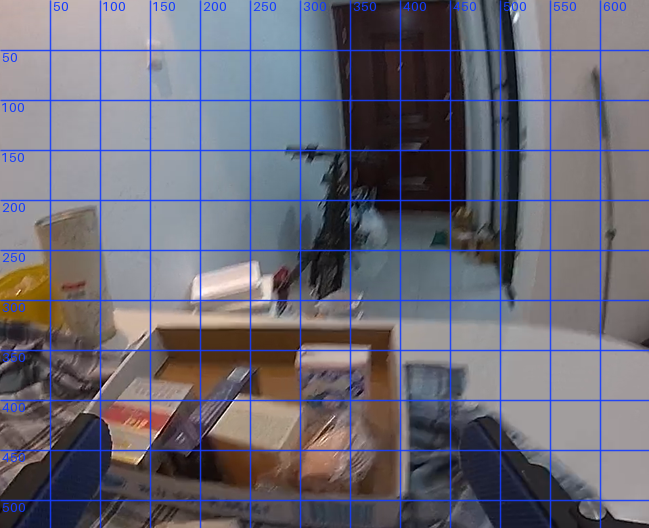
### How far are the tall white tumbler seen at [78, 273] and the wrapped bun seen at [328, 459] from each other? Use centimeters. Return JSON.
{"answer_cm": 36.7}

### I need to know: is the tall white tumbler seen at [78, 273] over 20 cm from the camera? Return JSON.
{"answer": true}

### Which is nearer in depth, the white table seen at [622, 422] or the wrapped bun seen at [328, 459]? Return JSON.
{"answer": "wrapped bun"}

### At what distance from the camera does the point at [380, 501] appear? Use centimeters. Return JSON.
{"answer_cm": 20.3}

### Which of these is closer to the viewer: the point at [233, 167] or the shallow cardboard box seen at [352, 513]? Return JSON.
{"answer": "shallow cardboard box seen at [352, 513]"}

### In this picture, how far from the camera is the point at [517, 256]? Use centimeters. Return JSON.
{"answer_cm": 238.6}

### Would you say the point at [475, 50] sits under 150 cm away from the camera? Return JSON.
{"answer": false}

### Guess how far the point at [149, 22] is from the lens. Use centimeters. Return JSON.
{"answer_cm": 112.7}

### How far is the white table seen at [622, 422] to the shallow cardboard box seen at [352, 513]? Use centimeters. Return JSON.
{"answer_cm": 26.7}

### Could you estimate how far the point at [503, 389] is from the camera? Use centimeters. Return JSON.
{"answer_cm": 35.3}

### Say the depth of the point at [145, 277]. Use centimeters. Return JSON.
{"answer_cm": 122.3}

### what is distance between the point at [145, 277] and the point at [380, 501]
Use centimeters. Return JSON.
{"answer_cm": 118.3}

